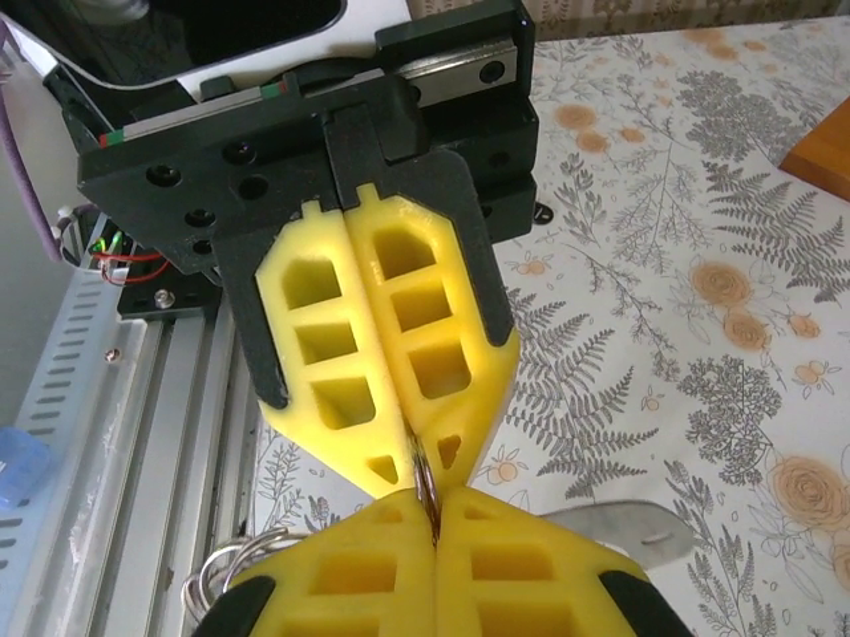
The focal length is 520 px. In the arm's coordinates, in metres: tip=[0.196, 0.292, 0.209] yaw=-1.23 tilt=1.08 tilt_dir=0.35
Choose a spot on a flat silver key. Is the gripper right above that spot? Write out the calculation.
Flat silver key: at (623, 527)
Going straight down, the gripper lands at: (439, 632)
Error right in the image ≈ 0.099 m
Error up in the image ≈ 0.047 m
Image right, in the arm's axes = (cos(yaw), sin(yaw)) = (cos(-1.23), sin(-1.23)) = (0.334, -0.942)
Image up, in the arm's axes = (-sin(yaw), cos(yaw)) = (0.942, 0.334)
Move = error right × image right + error up × image up = 0.099 × (0.334, -0.942) + 0.047 × (0.942, 0.334) = (0.077, -0.078) m
Goal = tip + move = (0.196, 0.292) + (0.077, -0.078) = (0.273, 0.214) m
Distance to move = √(0.077² + (-0.078)²) = 0.110 m
Lined up (within 0.02 m)? 0.110 ≥ 0.02, so no
